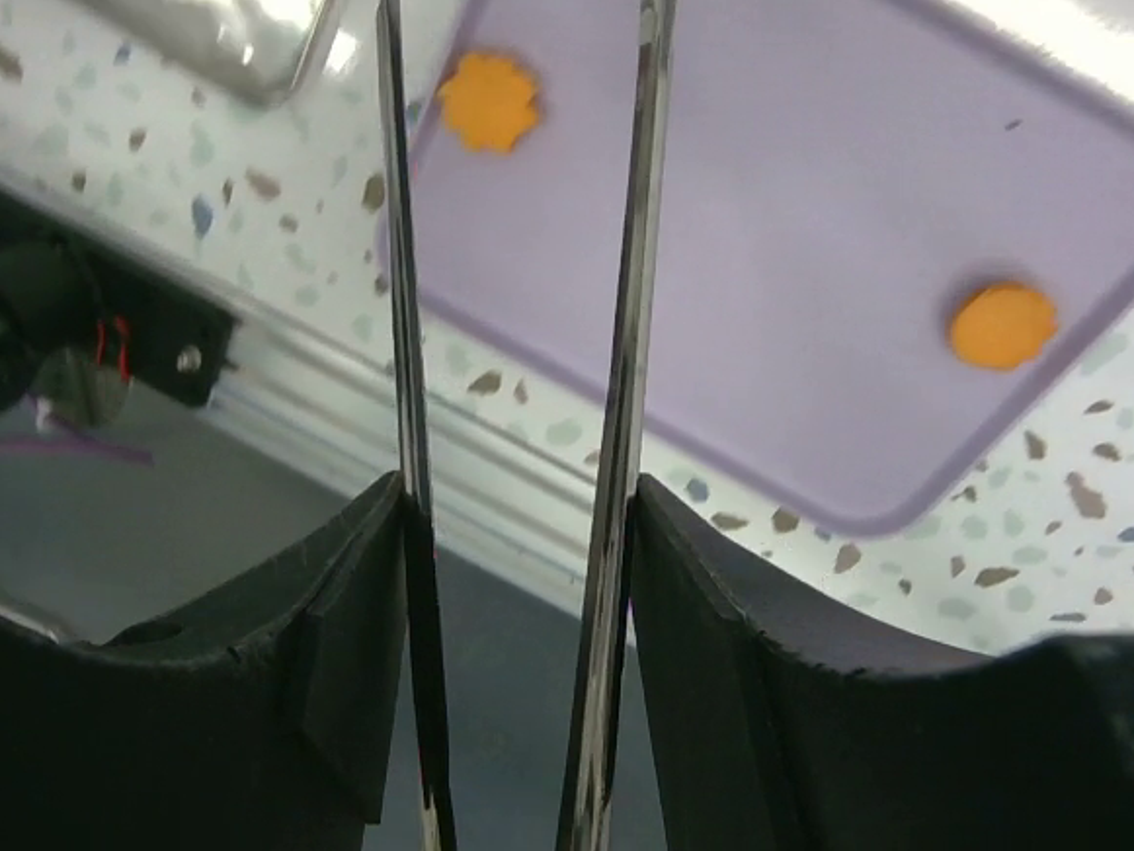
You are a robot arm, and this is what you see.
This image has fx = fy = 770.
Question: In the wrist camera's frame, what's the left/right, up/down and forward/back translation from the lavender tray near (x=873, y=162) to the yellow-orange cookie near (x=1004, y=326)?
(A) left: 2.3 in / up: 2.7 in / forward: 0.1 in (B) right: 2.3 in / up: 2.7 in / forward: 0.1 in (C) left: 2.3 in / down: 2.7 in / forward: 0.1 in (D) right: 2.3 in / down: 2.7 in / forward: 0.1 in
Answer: D

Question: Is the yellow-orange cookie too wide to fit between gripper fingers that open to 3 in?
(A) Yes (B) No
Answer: B

